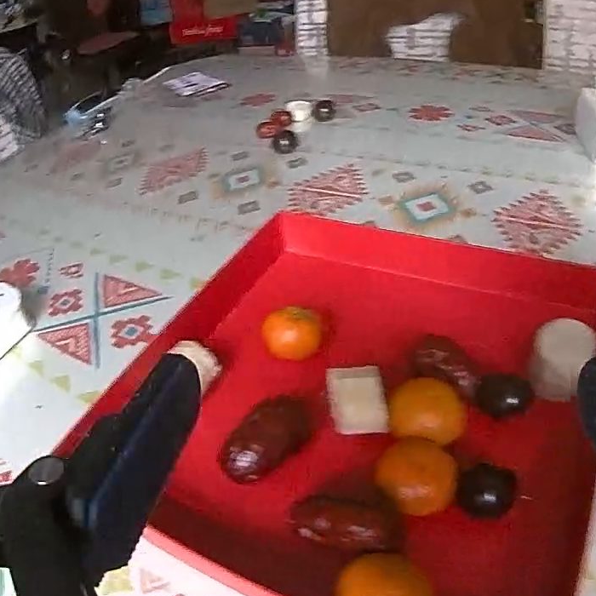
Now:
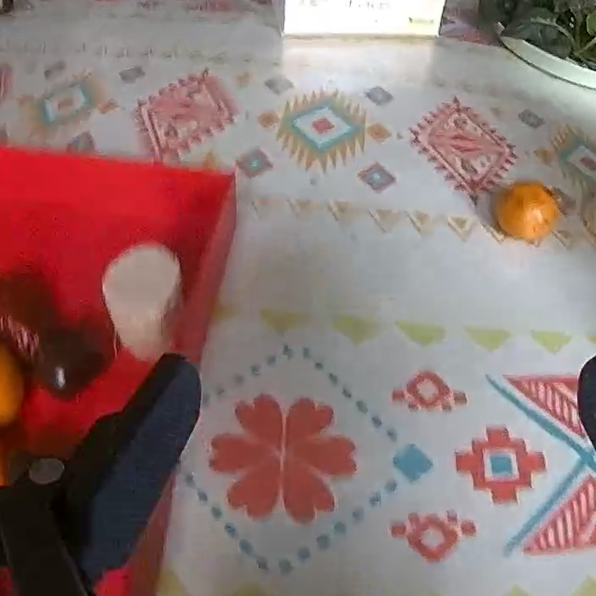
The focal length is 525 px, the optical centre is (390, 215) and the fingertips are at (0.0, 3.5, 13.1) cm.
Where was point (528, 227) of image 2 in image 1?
out of view
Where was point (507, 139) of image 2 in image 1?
out of view
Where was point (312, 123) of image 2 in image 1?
out of view
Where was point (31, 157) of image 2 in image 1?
[436, 246]
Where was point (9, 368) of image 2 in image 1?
[459, 403]
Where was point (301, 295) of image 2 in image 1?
out of view
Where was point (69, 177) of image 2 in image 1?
[475, 265]
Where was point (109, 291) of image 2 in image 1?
[549, 349]
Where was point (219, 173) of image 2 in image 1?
out of view
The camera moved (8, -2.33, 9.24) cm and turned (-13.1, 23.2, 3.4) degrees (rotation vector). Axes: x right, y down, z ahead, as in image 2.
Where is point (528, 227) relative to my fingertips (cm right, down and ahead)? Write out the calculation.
In image 1: out of view, so can't triangulate
Estimated depth ≈ 26.5 cm
Right of the camera = (x - centre x) × depth / focal length = (528 - 390) × 26.5 / 525 = 7.0 cm
Down from the camera = (y - centre y) × depth / focal length = (227 - 215) × 26.5 / 525 = 0.6 cm
Offset = (right, down, depth) - fingertips = (7.0, 0.6, 26.5) - (0.0, 3.5, 13.1) = (7.0, -2.9, 13.4) cm
Between the fingers? no
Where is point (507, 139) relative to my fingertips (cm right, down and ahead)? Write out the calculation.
In image 1: out of view, so can't triangulate
Estimated depth ≈ 34.9 cm
Right of the camera ≈ 7.9 cm
Down from the camera ≈ -5.2 cm
Offset = (right, down, depth) - fingertips = (7.9, -5.2, 34.9) - (0.0, 3.5, 13.1) = (7.9, -8.7, 21.8) cm
Between the fingers? no
